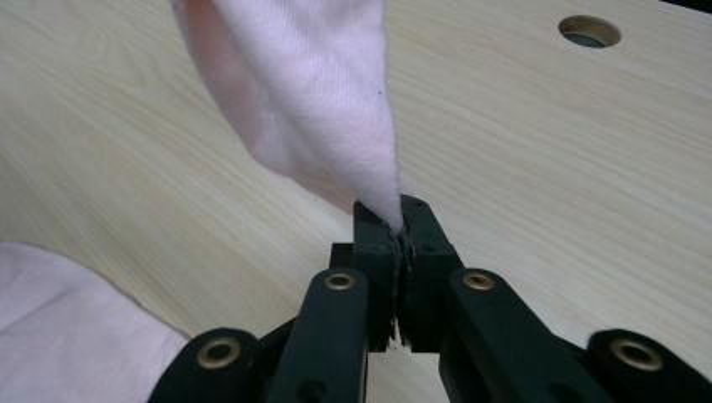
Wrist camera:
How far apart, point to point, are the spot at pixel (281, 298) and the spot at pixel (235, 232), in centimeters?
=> 5 cm.
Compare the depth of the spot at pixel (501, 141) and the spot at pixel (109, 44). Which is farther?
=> The spot at pixel (109, 44).
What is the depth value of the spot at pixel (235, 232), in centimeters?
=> 21 cm.
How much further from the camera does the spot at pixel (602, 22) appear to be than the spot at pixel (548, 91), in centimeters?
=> 5 cm.
